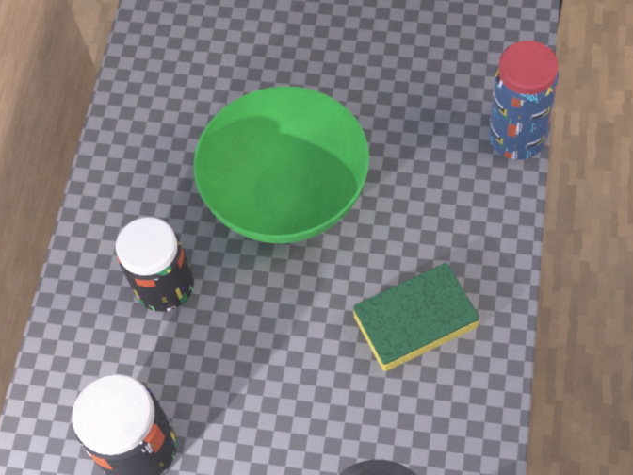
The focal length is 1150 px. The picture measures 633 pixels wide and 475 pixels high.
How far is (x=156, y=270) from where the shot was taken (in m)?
1.133

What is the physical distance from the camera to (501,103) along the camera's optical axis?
118.8cm

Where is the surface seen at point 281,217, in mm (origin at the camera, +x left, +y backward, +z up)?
(38, -1255, 22)

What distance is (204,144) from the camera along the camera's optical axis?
123.6cm

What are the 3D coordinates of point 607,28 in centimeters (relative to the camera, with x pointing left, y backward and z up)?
(-61.1, -240.8, 43.9)

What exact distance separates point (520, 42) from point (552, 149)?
1.146 m

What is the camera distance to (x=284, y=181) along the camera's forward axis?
4.183ft

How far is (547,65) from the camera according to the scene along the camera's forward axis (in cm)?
115.5

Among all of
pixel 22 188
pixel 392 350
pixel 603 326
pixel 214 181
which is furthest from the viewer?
pixel 603 326

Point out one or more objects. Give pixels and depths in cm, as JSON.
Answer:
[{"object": "jar", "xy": [523, 99], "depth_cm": 116.1}, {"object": "sponge", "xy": [415, 316], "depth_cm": 116.7}, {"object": "bowl", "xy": [282, 164], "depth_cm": 128.5}]

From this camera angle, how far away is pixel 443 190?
49.59 inches

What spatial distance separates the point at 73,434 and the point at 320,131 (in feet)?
1.360

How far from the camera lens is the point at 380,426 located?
114.3 centimetres

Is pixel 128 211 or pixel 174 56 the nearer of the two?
pixel 128 211

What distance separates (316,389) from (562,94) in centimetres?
135.4

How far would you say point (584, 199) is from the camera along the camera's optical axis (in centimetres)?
222.9

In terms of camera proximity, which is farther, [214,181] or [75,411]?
[214,181]

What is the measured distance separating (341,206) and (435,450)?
0.278 metres
